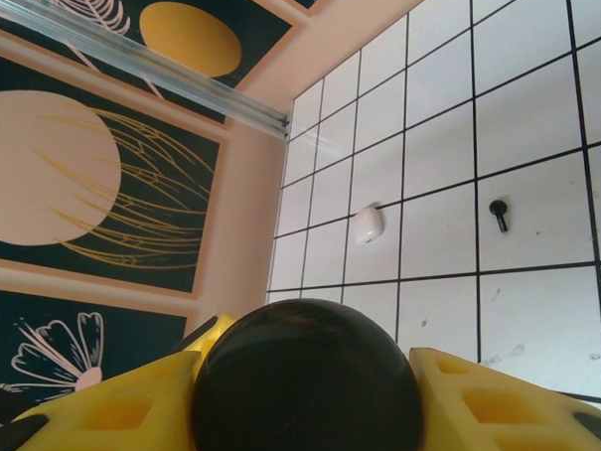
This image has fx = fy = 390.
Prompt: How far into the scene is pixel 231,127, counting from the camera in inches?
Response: Pixel 231,127 sits about 32.5 inches away.

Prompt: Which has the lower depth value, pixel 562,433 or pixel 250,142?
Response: Pixel 562,433 sits closer.

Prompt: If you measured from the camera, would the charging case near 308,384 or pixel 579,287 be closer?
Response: The charging case near 308,384 sits closer.

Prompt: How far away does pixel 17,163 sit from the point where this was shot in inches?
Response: Depth: 23.4 inches.

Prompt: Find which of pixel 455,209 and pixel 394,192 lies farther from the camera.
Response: Pixel 394,192 is deeper.

